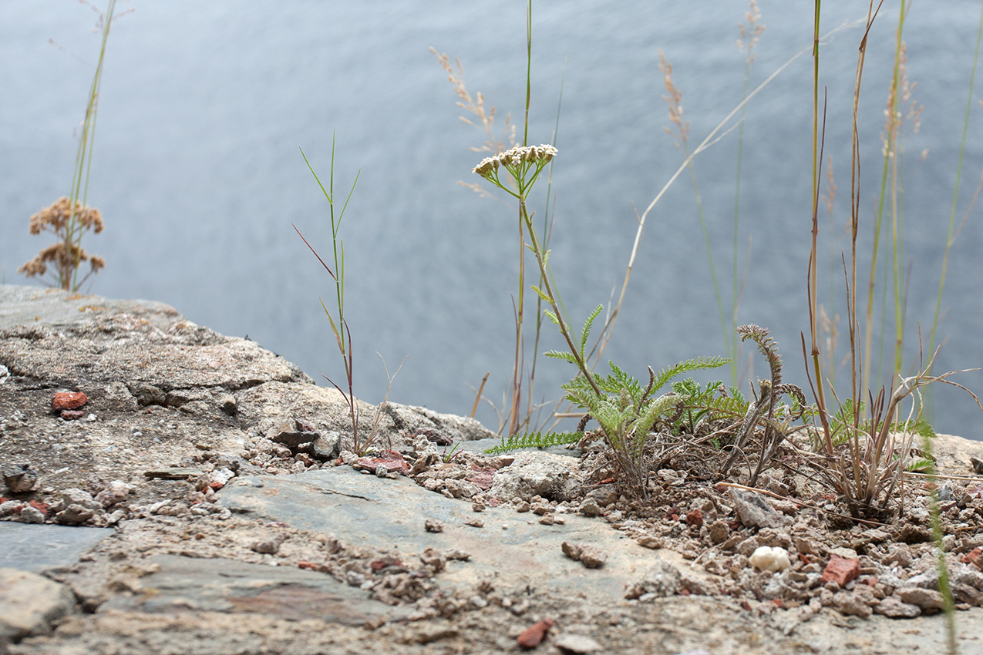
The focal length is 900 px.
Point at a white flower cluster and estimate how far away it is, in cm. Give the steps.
Pixel: (516, 158)
Endpoints: (471, 169), (556, 149)
Apparent size = √((556 - 471)² + (169 - 149)²) = 87 px
Physical size ≈ 5.1 cm
Depth = focal length · physical size / apparent size = 900 · 5.1 / 87 = 52.8 cm
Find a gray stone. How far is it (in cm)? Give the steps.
Pixel: (406, 529)
Endpoints: (225, 486), (678, 557)
Apparent size = √((678 - 225)² + (557 - 486)²) = 459 px
Physical size ≈ 24.6 cm
Depth = focal length · physical size / apparent size = 900 · 24.6 / 459 = 48.2 cm
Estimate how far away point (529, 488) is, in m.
0.556
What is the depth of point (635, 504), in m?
0.524
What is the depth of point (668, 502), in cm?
53.1
